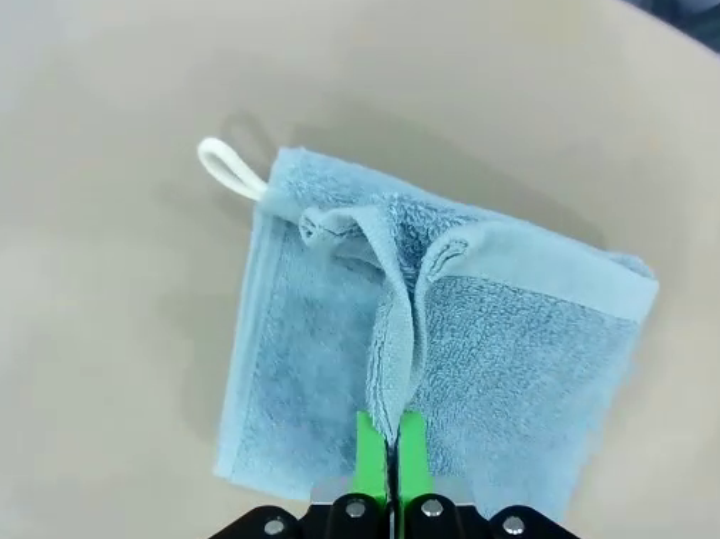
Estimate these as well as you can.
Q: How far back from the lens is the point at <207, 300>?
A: 0.222 meters
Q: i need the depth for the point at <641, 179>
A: 0.232 meters
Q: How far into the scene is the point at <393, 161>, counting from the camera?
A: 0.220 meters
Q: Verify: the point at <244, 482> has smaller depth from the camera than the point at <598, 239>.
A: yes
